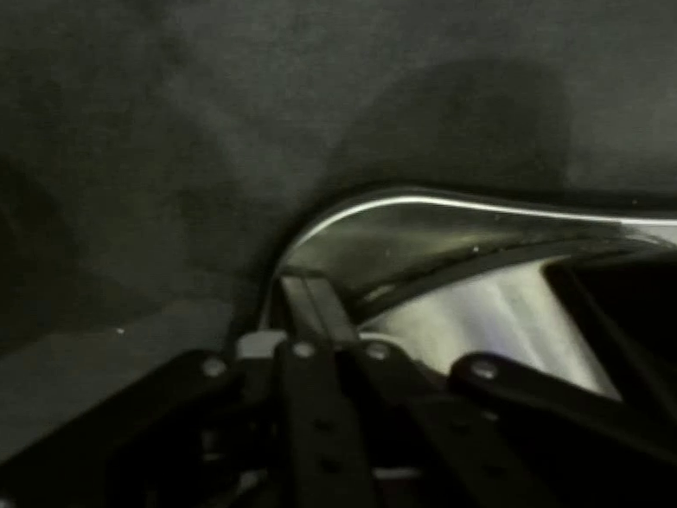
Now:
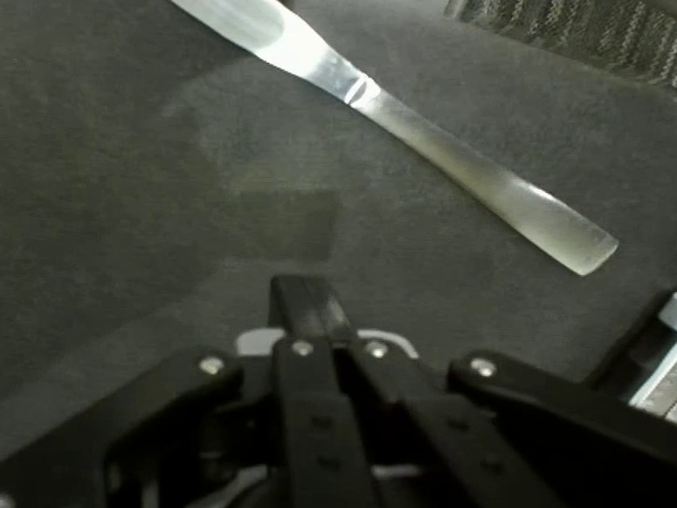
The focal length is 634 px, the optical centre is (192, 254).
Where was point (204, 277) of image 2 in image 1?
out of view
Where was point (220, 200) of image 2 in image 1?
out of view
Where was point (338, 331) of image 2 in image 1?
on the gripper
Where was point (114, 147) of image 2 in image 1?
out of view
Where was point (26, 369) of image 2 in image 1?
out of view
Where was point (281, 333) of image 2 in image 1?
on the gripper
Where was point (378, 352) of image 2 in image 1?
on the gripper
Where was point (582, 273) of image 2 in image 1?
out of view
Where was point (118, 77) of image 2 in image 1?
out of view
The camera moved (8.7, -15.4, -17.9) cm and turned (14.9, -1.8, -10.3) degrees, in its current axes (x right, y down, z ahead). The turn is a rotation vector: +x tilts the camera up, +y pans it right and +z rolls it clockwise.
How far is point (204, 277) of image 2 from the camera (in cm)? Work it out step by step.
Same point in image 1: out of view, so can't triangulate
Depth by eye ≈ 24.7 cm
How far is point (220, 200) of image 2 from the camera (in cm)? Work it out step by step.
Same point in image 1: out of view, so can't triangulate
Depth by eye ≈ 23.1 cm
